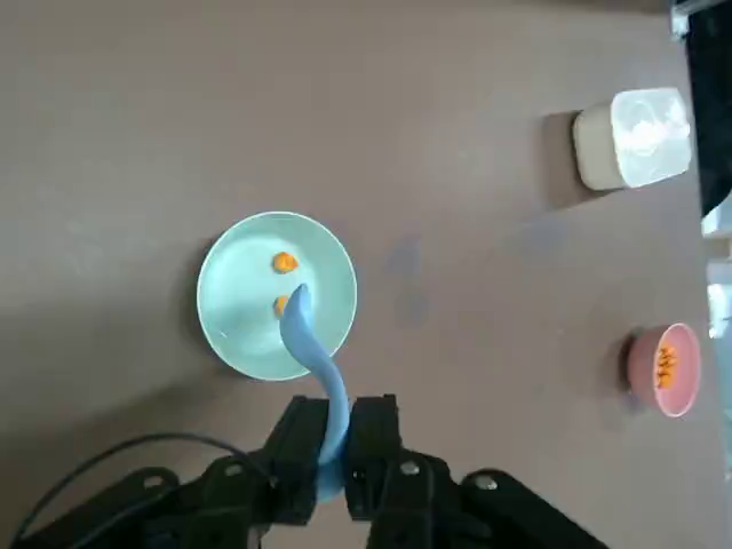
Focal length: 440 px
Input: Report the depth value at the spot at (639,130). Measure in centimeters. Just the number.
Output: 55.9
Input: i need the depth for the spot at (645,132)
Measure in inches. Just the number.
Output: 22.3
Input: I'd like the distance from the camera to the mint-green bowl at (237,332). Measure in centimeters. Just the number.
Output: 33.7
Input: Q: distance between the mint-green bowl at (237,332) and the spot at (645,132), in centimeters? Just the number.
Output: 56.1
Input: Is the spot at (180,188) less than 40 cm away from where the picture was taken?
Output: Yes
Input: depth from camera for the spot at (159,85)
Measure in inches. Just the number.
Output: 12.2
